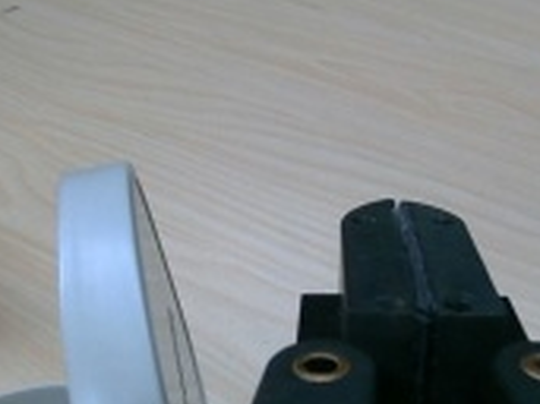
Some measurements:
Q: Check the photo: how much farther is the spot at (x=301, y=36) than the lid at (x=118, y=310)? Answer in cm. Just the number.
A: 36.9
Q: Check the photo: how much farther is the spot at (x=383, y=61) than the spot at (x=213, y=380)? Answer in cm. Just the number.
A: 14.0
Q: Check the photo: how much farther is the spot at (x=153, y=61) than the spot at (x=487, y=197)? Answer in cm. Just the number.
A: 14.0
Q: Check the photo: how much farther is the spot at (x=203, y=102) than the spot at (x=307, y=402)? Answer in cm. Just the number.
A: 37.1
